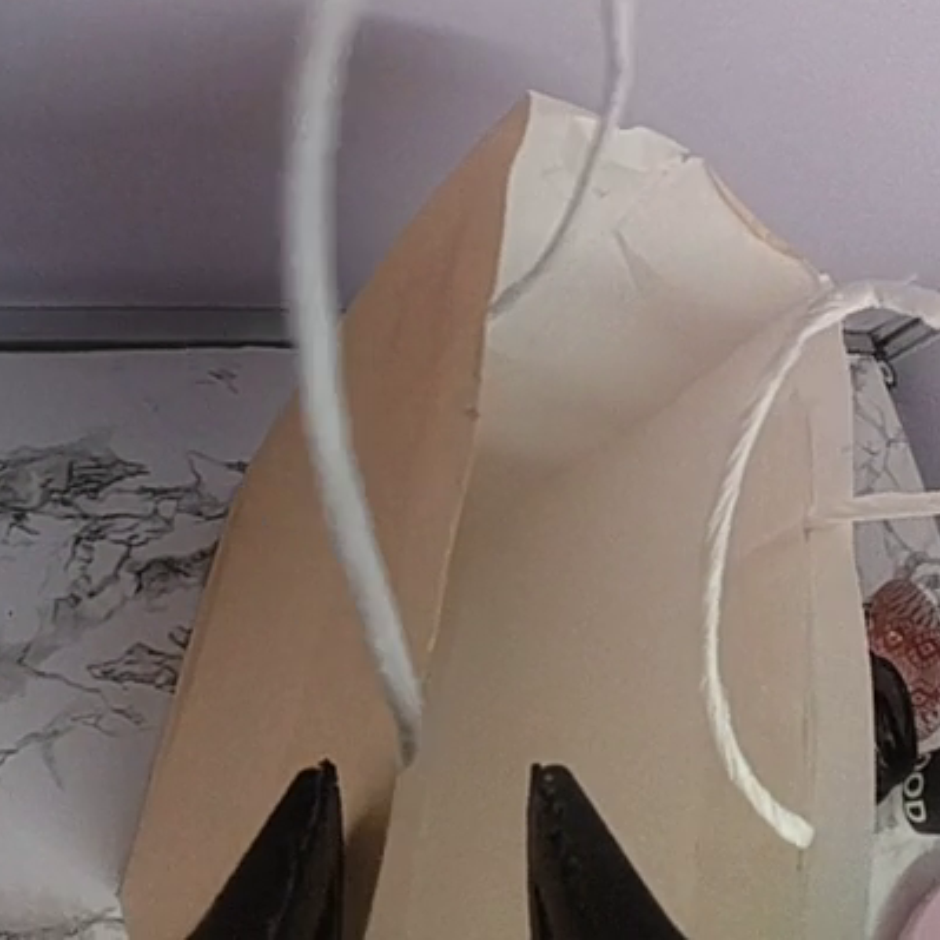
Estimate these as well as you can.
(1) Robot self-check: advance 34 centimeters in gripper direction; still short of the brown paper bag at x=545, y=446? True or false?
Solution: False.
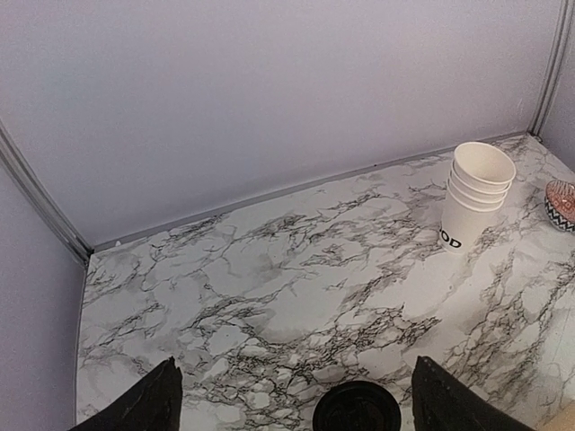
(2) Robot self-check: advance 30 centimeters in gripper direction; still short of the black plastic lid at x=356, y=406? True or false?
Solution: False.
